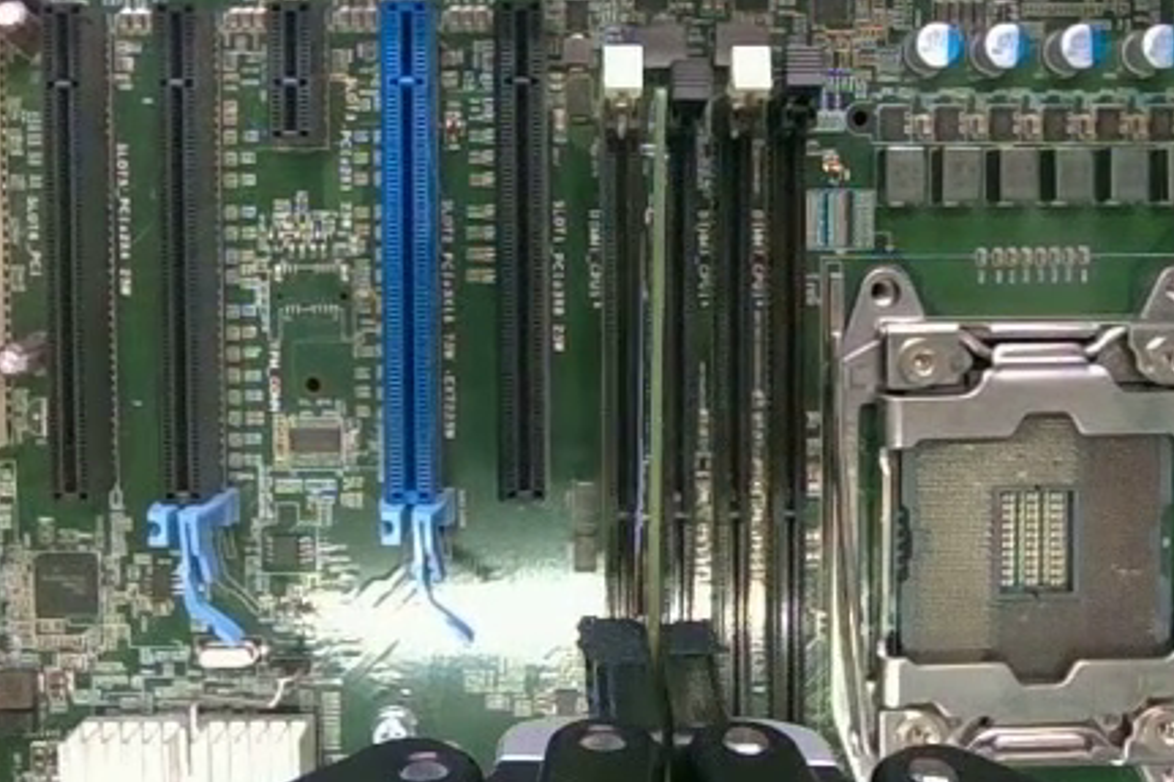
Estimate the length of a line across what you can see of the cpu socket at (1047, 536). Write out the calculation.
True size: about 8.4 cm
Edge pixels: (1047, 320), (1047, 761)
Size in the image = 761 - 320 = 441 px
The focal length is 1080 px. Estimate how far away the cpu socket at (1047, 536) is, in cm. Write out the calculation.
Depth = focal length * true size / size in the image = 1080 * 8.4 / 441 = 20.6 cm
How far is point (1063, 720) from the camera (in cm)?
20.1
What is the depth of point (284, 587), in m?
0.20
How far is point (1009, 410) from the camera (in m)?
0.20
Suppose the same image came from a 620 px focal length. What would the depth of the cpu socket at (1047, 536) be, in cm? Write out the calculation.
Depth = focal length * true size / size in the image = 620 * 8.4 / 441 = 11.8 cm
